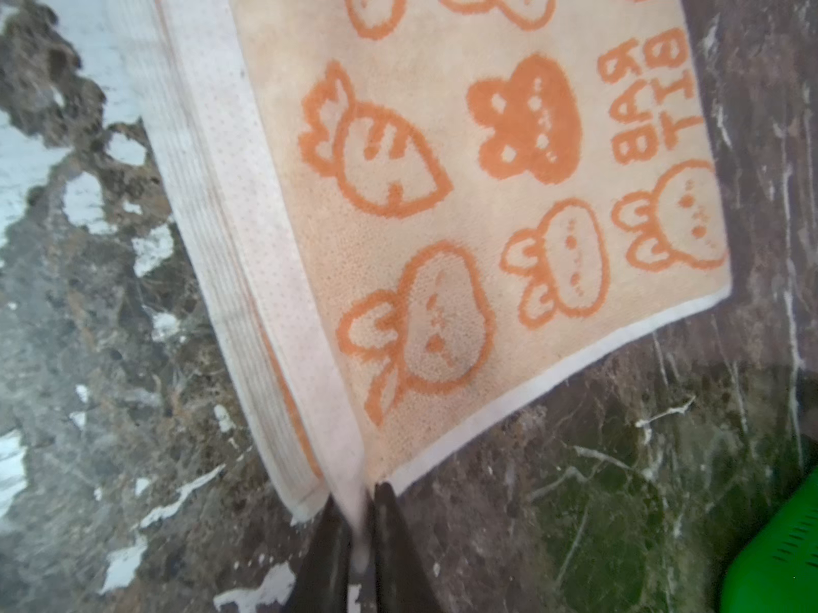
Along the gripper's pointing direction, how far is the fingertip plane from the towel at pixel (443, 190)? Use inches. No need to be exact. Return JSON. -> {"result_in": 3}
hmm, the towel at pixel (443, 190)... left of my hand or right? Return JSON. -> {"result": "right"}
